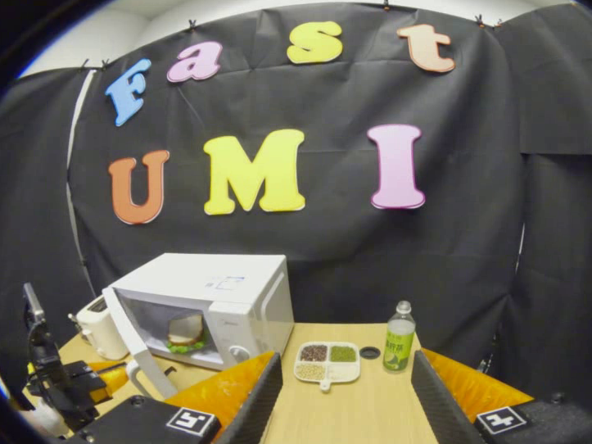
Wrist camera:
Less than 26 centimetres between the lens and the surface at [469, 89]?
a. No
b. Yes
a. No
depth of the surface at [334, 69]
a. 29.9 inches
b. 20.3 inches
a. 29.9 inches
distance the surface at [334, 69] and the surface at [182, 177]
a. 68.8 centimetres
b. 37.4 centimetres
a. 68.8 centimetres
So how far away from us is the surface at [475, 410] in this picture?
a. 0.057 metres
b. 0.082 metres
a. 0.057 metres
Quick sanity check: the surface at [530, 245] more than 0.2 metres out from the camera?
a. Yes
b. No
a. Yes
